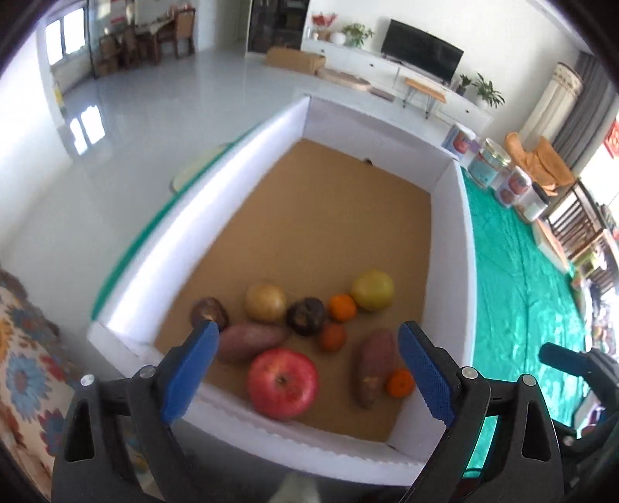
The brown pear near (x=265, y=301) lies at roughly 9 in from the camera.
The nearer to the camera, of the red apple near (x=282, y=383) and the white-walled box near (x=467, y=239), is the red apple.
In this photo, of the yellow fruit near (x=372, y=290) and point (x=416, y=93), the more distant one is point (x=416, y=93).
